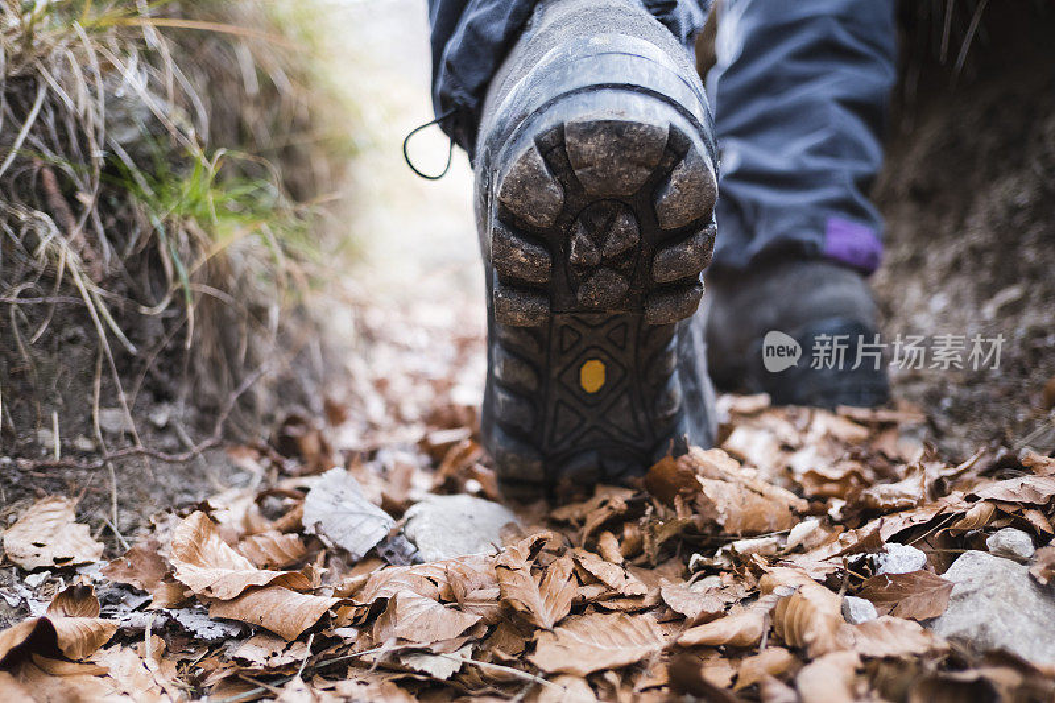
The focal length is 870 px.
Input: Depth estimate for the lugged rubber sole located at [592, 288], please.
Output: I'd estimate 14.7 inches.
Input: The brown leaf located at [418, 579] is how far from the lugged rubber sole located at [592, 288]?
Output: They're about 5.7 inches apart.
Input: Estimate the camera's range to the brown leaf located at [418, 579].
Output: It's 14.4 inches away.
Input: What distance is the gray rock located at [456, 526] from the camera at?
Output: 16.5 inches from the camera.
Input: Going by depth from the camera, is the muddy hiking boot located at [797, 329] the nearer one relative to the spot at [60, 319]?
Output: Nope.
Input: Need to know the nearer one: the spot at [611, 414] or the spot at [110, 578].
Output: The spot at [110, 578] sits closer.
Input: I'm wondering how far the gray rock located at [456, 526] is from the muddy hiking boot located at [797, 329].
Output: I get 11.8 inches.
